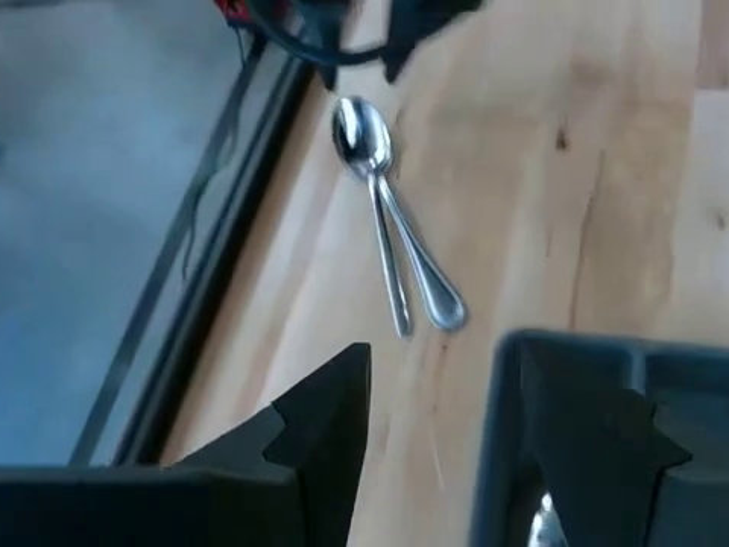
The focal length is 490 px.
How much do the fingers need to go left or right to get in line with the spoon at (360, 129)?
42 millimeters left

how far do I still have to push forward to be even with the spoon at (360, 129)
255 millimeters

image from the wrist: is it up or down to get on the spoon at (360, 129)
Up

